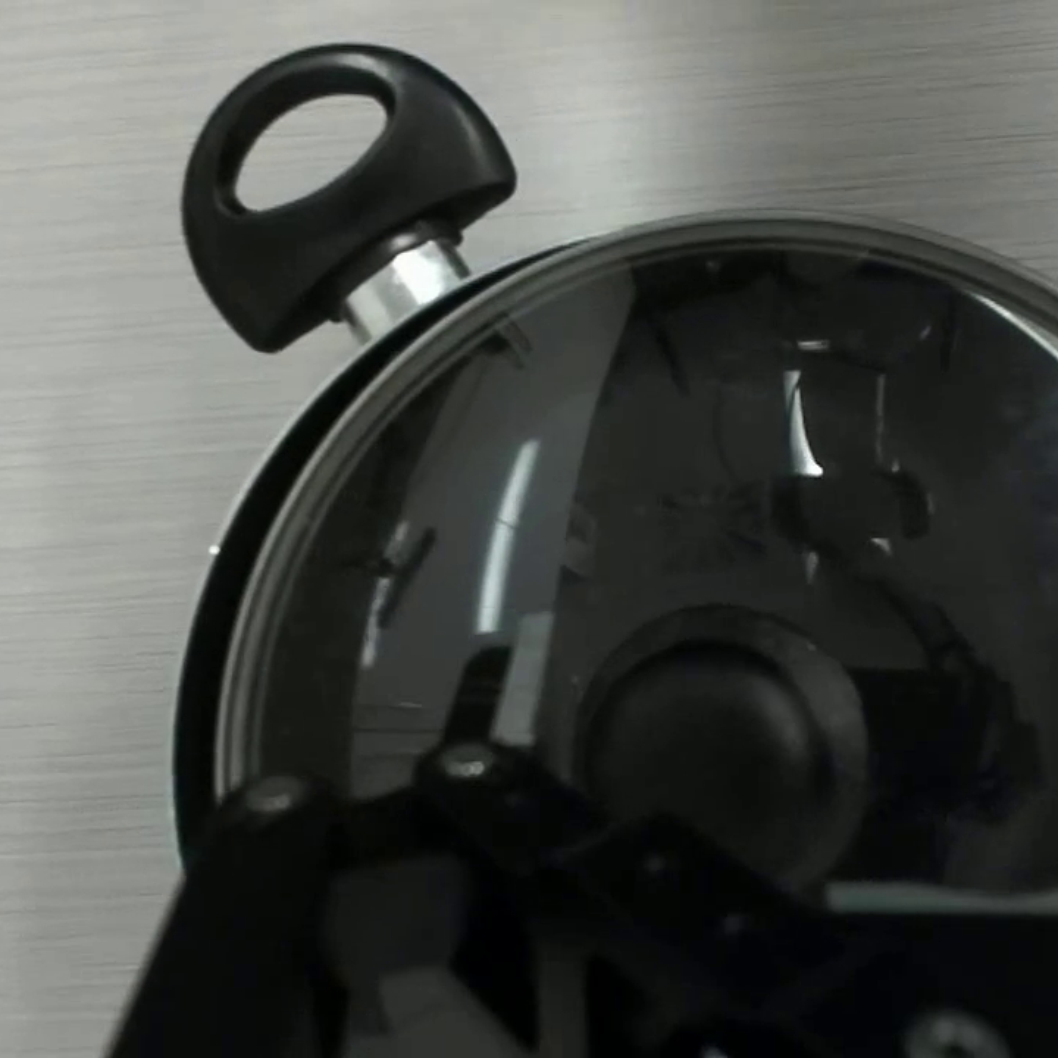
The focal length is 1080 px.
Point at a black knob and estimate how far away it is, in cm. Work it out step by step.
Location: (281, 259)
Endpoints: (191, 258), (460, 90)
Apparent span = √((460 − 191)² + (258 − 90)²) = 317 px
Actual span ≈ 7.9 cm
Depth = focal length × actual span ÷ apparent span = 1080 × 7.9 ÷ 317 = 26.9 cm
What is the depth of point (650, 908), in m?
0.088
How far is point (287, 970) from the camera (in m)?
0.087
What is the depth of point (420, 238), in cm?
27.1
